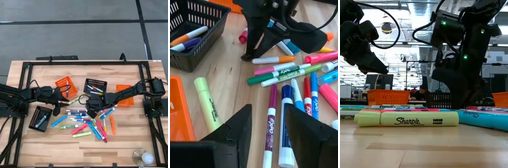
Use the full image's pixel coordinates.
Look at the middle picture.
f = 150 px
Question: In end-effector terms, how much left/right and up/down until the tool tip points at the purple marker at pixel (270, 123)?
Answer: 0.9 cm right, 6.3 cm down

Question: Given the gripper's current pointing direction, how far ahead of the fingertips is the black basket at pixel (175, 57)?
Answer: about 12.0 cm

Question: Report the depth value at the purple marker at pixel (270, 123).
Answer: about 20.3 cm

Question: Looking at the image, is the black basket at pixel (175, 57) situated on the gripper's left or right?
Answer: left

